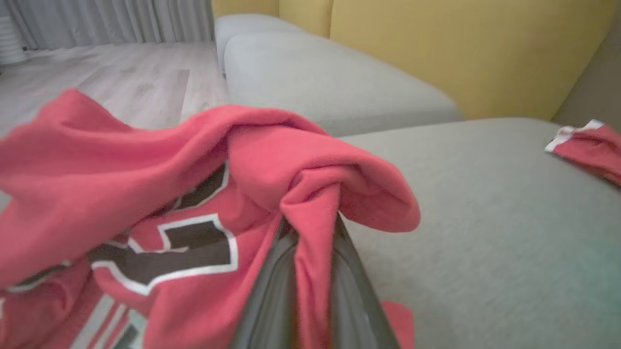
As far as I can tell, the spot at pixel column 382, row 29 is 0.931 meters from the camera.
Between the spot at pixel column 531, row 189 and the spot at pixel column 477, row 157, the object deeper in the scene is the spot at pixel column 477, row 157.
Of the spot at pixel column 397, row 149 and the spot at pixel column 363, row 308, the camera is closer to the spot at pixel column 363, row 308.
